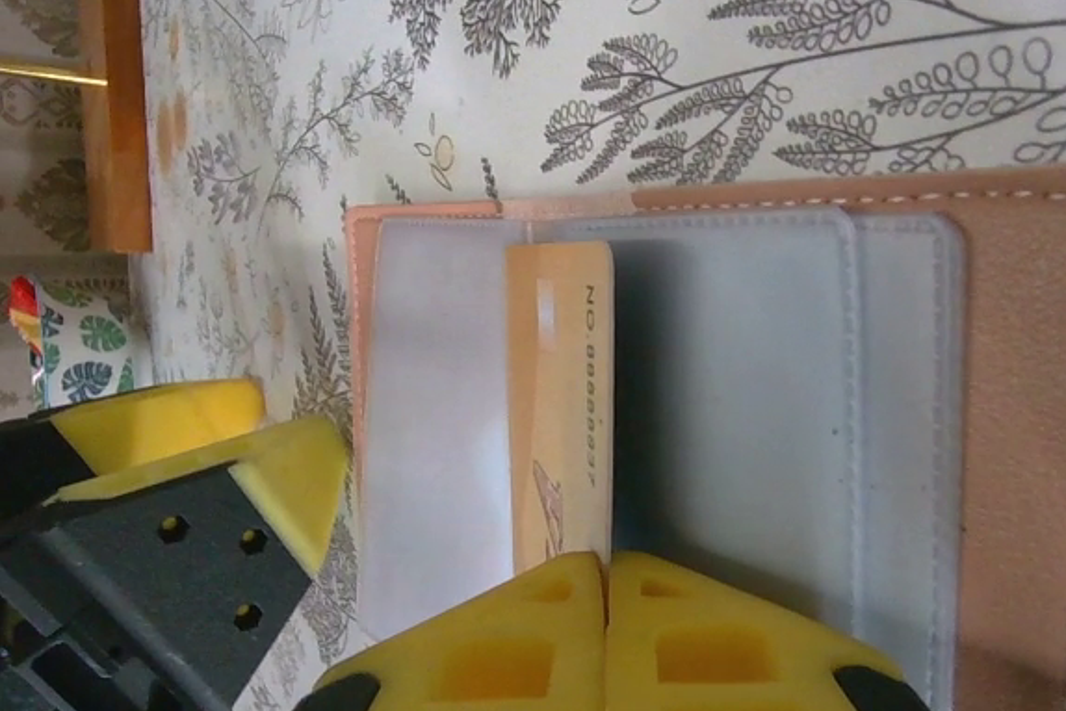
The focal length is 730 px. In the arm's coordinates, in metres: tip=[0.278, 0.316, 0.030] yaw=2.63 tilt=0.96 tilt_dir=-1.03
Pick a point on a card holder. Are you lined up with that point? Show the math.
Card holder: pixel (1037, 481)
Where the gripper would land if it went straight down: (699, 558)
Offset right in the picture ≈ 0.046 m
Offset up in the picture ≈ 0.020 m
Picture right, in the arm's axes = (cos(yaw), sin(yaw)) = (cos(2.63), sin(2.63)) = (-0.872, 0.490)
Picture up, in the arm's axes = (-sin(yaw), cos(yaw)) = (-0.490, -0.872)
Move = offset right · picture right + offset up · picture up = 0.046 · (-0.872, 0.490) + 0.020 · (-0.490, -0.872) = (-0.050, 0.005) m
Target = tip + move = (0.278, 0.316) + (-0.050, 0.005) = (0.228, 0.321) m
Length of the move = √((-0.050)² + 0.005²) = 0.050 m
Lined up (within 0.02 m)? 0.050 ≥ 0.02, so no
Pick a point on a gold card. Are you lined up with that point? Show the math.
Gold card: pixel (561, 409)
Where the gripper would land if it went straight down: (699, 558)
Offset right in the picture ≈ -0.005 m
Offset up in the picture ≈ 0.023 m
Picture right, in the arm's axes = (cos(yaw), sin(yaw)) = (cos(2.63), sin(2.63)) = (-0.872, 0.490)
Picture up, in the arm's axes = (-sin(yaw), cos(yaw)) = (-0.490, -0.872)
Move = offset right · picture right + offset up · picture up = -0.005 · (-0.872, 0.490) + 0.023 · (-0.490, -0.872) = (-0.007, -0.023) m
Target = tip + move = (0.278, 0.316) + (-0.007, -0.023) = (0.271, 0.293) m
Length of the move = √((-0.007)² + (-0.023)²) = 0.024 m
Lined up (within 0.02 m)? 0.024 ≥ 0.02, so no
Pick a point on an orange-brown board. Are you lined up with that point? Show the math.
Orange-brown board: pixel (112, 56)
Where the gripper would land if it went straight down: (699, 558)
Offset right in the picture ≈ -0.408 m
Offset up in the picture ≈ 0.180 m
Picture right, in the arm's axes = (cos(yaw), sin(yaw)) = (cos(2.63), sin(2.63)) = (-0.872, 0.490)
Picture up, in the arm's axes = (-sin(yaw), cos(yaw)) = (-0.490, -0.872)
Move = offset right · picture right + offset up · picture up = -0.408 · (-0.872, 0.490) + 0.180 · (-0.490, -0.872) = (0.268, -0.357) m
Target = tip + move = (0.278, 0.316) + (0.268, -0.357) = (0.546, -0.041) m
Length of the move = √(0.268² + (-0.357)²) = 0.446 m
Lined up (within 0.02 m)? 0.446 ≥ 0.02, so no
